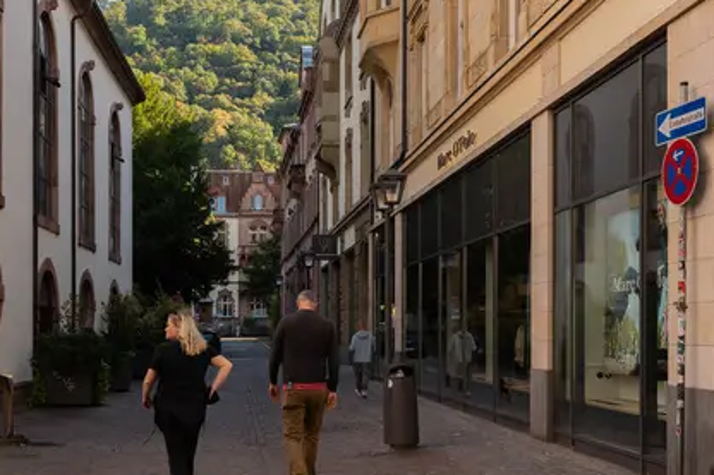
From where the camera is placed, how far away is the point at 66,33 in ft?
84.6

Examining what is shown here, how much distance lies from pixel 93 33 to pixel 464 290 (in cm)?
1486

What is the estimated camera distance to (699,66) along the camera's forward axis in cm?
931

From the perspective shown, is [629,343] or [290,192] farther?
[290,192]

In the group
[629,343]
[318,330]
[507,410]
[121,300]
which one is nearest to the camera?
[318,330]

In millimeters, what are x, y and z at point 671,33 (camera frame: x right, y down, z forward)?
(2750, -1785, 9884)

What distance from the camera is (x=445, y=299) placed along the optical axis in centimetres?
2064

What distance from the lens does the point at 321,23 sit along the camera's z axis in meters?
47.0

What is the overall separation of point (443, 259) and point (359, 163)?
13912mm

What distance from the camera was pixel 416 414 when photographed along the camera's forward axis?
13.2m

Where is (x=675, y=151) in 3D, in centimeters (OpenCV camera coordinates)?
(257, -69, 915)

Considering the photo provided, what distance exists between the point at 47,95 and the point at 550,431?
14.6 metres

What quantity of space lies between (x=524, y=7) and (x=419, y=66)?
907 cm

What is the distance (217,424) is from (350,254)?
20581 mm

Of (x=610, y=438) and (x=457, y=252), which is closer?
(x=610, y=438)

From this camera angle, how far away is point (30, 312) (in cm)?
2151

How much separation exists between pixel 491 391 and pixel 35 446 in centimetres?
689

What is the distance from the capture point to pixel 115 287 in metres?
34.5

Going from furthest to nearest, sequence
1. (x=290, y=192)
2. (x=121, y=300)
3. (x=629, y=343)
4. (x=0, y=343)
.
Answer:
(x=290, y=192) → (x=121, y=300) → (x=0, y=343) → (x=629, y=343)

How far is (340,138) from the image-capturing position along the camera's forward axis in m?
39.7

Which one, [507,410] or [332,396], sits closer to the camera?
[332,396]

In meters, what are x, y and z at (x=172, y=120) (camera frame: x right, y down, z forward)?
(-7.71, -4.88, 46.62)

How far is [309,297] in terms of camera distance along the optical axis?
32.2 ft
